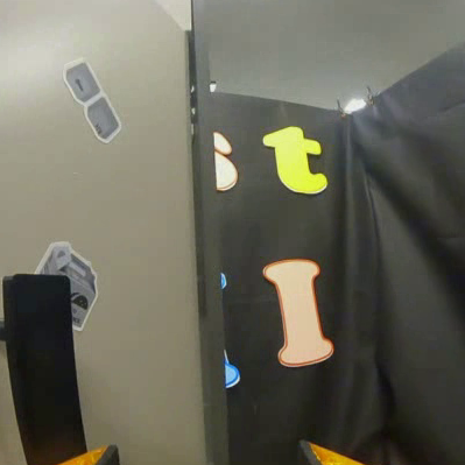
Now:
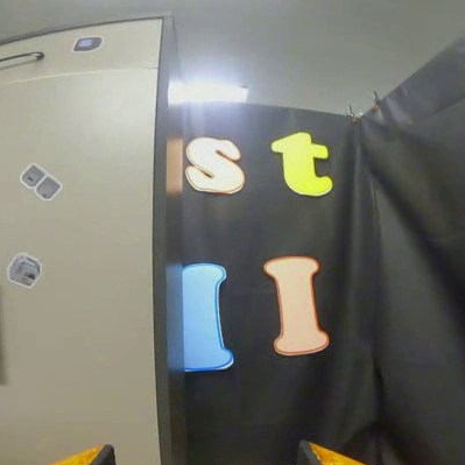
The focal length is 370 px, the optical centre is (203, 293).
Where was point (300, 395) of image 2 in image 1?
[305, 406]
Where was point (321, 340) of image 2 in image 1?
[326, 349]
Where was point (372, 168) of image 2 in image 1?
[367, 166]
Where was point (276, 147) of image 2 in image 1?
[268, 141]
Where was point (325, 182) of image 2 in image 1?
[320, 179]
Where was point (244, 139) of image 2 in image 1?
[234, 132]
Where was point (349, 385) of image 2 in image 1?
[352, 390]
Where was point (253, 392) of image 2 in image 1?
[258, 404]
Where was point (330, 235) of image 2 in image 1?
[327, 236]
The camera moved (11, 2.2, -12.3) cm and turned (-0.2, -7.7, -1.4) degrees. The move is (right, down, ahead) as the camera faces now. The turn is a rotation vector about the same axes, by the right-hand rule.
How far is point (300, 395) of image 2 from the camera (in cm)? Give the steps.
Same point in image 1: (305, 406)
Lens distortion: too large to triangulate
Estimated depth ≈ 101.2 cm
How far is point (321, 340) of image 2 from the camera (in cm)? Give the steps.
Same point in image 1: (326, 349)
Lens distortion: too large to triangulate
Estimated depth ≈ 104.5 cm
